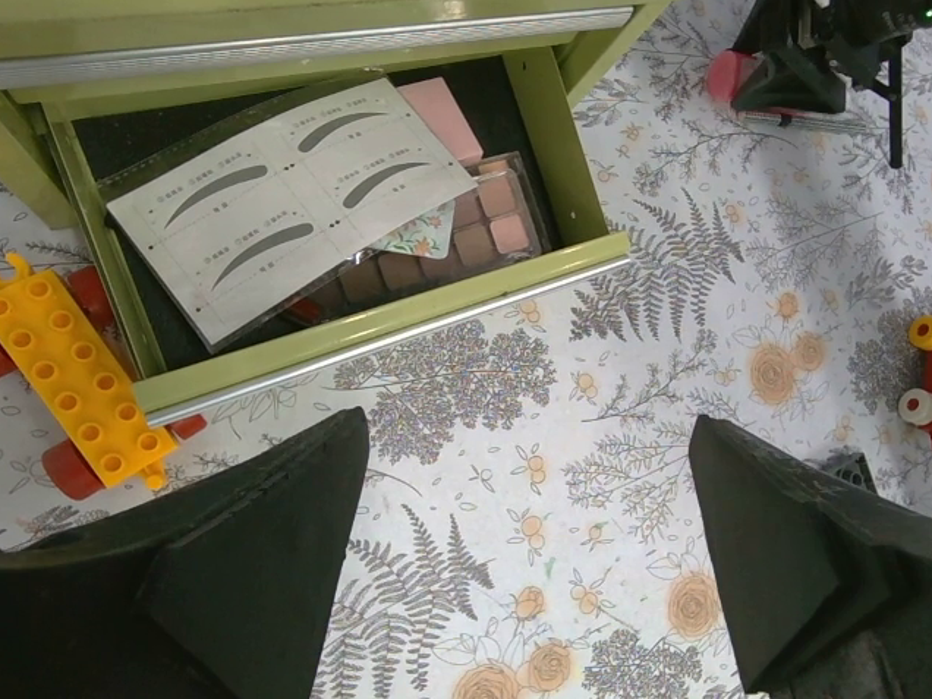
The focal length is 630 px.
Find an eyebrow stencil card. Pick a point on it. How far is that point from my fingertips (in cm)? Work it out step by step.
Where the fingertips would meet: at (528, 433), depth ≈ 14.9 cm
Eyebrow stencil card: at (286, 194), depth ≈ 29.5 cm
Ahead = object depth - fingertip depth = 29.5 - 14.9 = 14.6 cm
Right of the fingertips ≈ -11.6 cm
Down from the fingertips ≈ -9.4 cm
Straight-line distance = √(ahead² + right² + down²) = √(14.6² + (-11.6)² + (-9.4)²) = 20.9 cm
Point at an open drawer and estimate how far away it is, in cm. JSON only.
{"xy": [383, 327], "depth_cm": 28.6}
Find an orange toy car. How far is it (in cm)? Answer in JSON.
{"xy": [60, 370], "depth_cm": 26.9}
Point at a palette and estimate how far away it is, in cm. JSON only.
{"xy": [478, 230], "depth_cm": 34.1}
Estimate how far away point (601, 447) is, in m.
0.398
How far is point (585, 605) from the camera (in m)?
0.381
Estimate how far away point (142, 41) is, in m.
0.187
